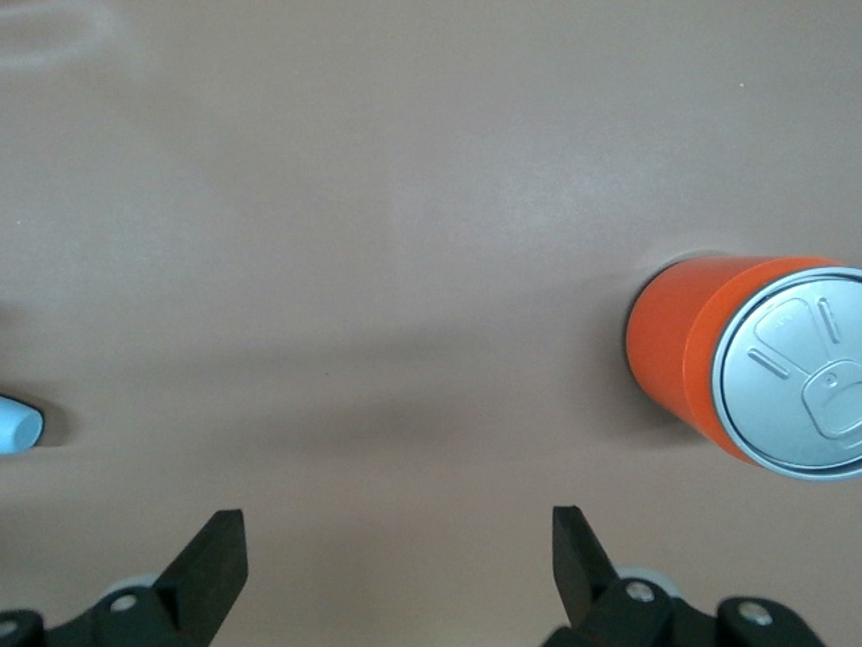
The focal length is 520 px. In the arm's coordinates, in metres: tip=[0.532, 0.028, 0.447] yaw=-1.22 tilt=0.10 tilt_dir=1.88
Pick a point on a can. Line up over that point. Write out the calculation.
Can: pixel (744, 344)
Where the gripper would land: (460, 333)
Gap right in the picture ≈ 0.222 m
Gap up in the picture ≈ 0.017 m, ignoring height (the point only appears below the landing spot because of the viewpoint)
Picture right, in the arm's axes = (cos(yaw), sin(yaw)) = (cos(-1.22), sin(-1.22)) = (0.344, -0.939)
Picture up, in the arm's axes = (-sin(yaw), cos(yaw)) = (0.939, 0.344)
Move = gap right * picture right + gap up * picture up = 0.222 * (0.344, -0.939) + 0.017 * (0.939, 0.344) = (0.092, -0.203) m
Goal = tip + move = (0.532, 0.028) + (0.092, -0.203) = (0.624, -0.175) m
Distance to move = sqrt(0.092^2 + (-0.203)^2) = 0.223 m
Lined up already (within 0.02 m)? 0.223 >= 0.02, so no
